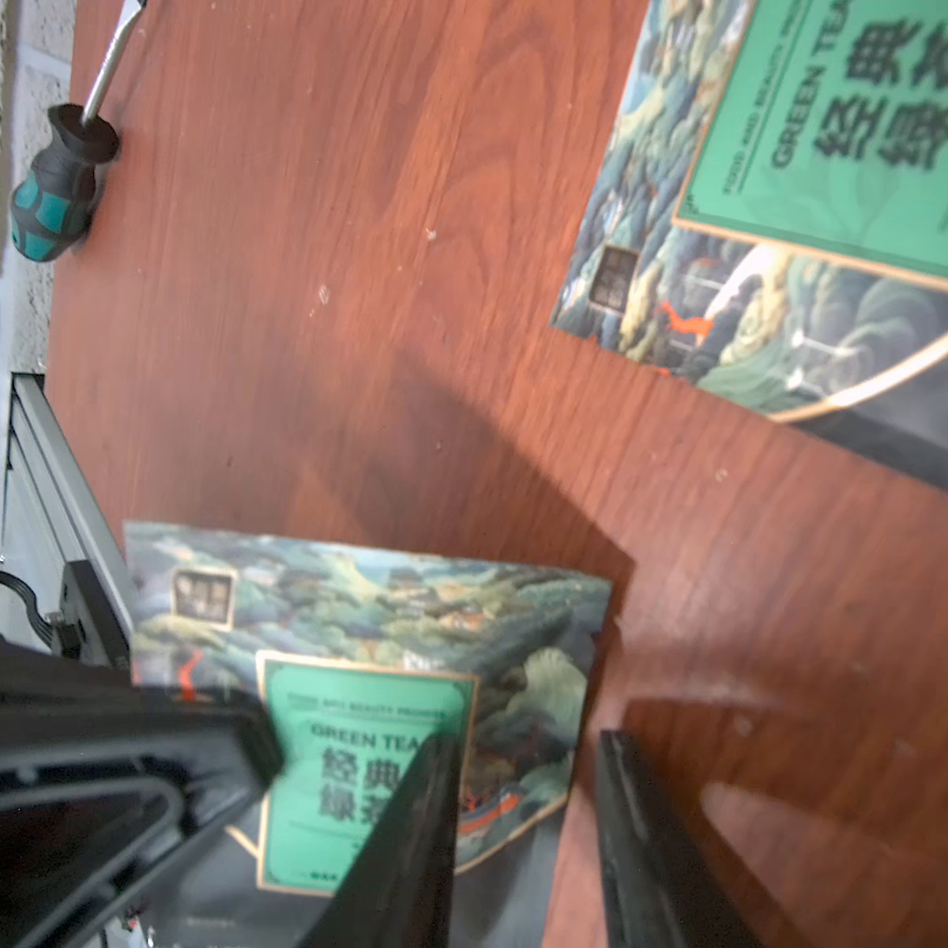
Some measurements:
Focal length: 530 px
Q1. Fingertips to the teal screwdriver @ 54,195: how far?
A. 0.237 m B. 0.336 m
A1. B

